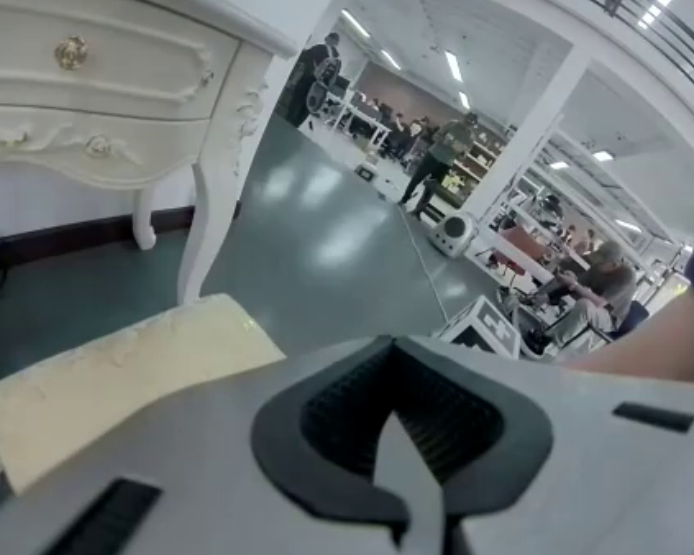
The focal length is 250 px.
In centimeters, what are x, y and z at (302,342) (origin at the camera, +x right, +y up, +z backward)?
(-15.8, -23.1, -90.5)

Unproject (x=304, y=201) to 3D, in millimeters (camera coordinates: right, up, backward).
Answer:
(-297, 501, -1614)

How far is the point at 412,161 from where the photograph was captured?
4901 mm

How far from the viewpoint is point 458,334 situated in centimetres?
21.2

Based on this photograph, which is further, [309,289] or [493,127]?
[493,127]

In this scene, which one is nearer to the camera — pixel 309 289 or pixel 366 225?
pixel 309 289

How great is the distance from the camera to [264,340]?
34.4 centimetres

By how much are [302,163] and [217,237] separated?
187.7cm

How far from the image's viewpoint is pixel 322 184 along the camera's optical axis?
197.3cm

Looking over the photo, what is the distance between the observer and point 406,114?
467.4cm

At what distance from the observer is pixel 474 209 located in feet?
6.504

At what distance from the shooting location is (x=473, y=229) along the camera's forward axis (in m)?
1.789

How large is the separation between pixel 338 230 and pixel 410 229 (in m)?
0.924

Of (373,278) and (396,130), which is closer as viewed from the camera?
(373,278)

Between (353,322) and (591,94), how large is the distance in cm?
346.0

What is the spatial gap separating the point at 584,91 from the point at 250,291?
368.8cm

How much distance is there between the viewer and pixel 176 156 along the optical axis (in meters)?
0.291

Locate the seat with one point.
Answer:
(115, 373)
